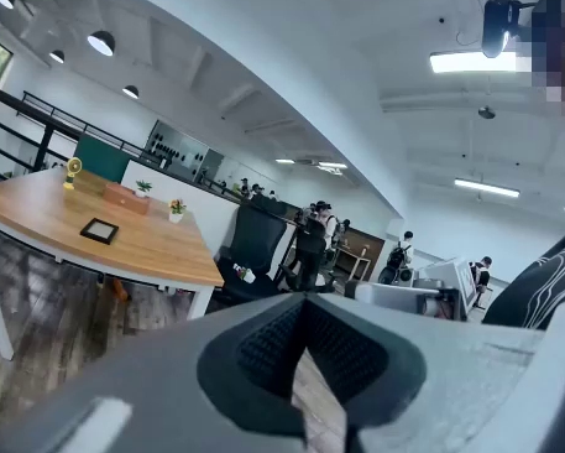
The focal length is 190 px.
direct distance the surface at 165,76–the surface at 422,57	6.47m
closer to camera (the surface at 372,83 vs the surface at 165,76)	The surface at 372,83
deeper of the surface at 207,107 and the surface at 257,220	The surface at 207,107
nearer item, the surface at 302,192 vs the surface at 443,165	The surface at 443,165
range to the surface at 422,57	1.31m
